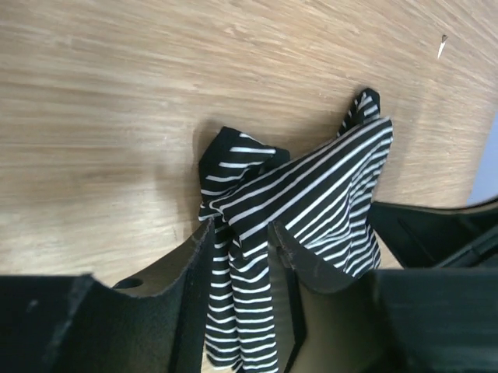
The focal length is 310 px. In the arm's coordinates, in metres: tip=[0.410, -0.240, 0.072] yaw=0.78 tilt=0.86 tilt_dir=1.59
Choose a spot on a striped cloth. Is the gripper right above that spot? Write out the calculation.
Striped cloth: pixel (317, 193)
Where the gripper would land: (186, 196)
Gap right in the picture ≈ 0.079 m
Gap up in the picture ≈ -0.005 m
Picture right, in the arm's axes = (cos(yaw), sin(yaw)) = (cos(0.78), sin(0.78)) = (0.711, 0.703)
Picture up, in the arm's axes = (-sin(yaw), cos(yaw)) = (-0.703, 0.711)
Move = gap right * picture right + gap up * picture up = 0.079 * (0.711, 0.703) + (-0.005) * (-0.703, 0.711) = (0.060, 0.052) m
Target = tip + move = (0.410, -0.240) + (0.060, 0.052) = (0.470, -0.188) m
Length of the move = sqrt(0.060^2 + 0.052^2) = 0.079 m
Lined up (within 0.02 m)? 0.079 >= 0.02, so no
